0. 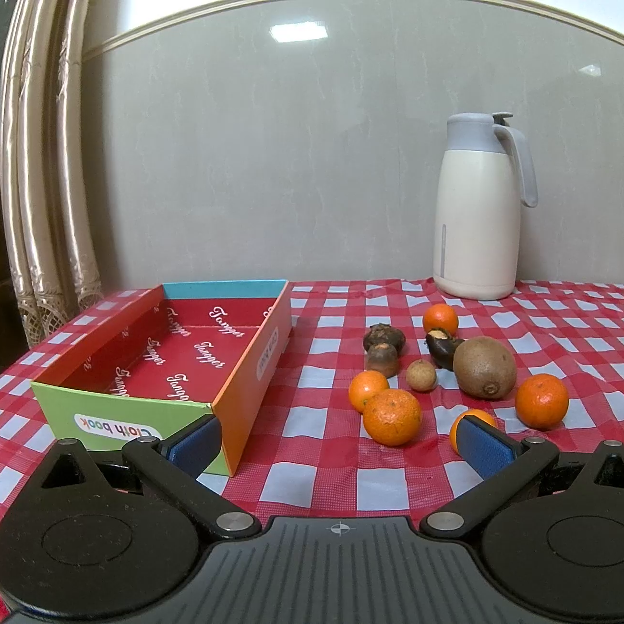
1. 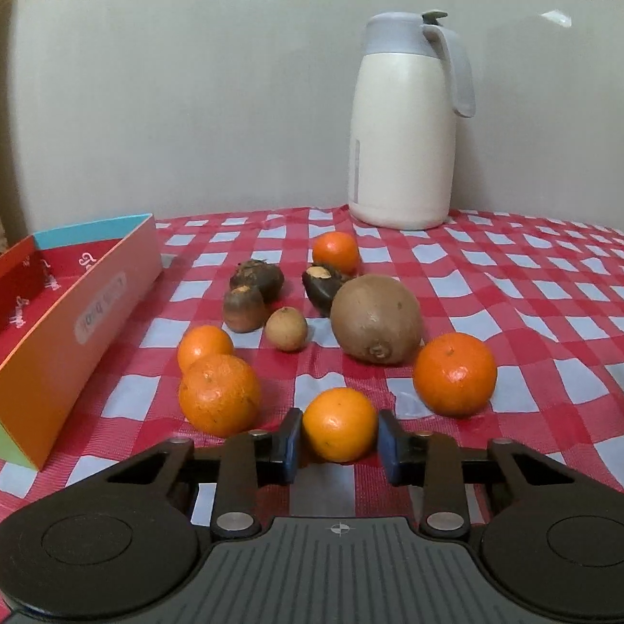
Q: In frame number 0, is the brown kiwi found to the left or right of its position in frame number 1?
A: right
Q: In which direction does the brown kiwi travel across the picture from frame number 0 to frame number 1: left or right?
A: left
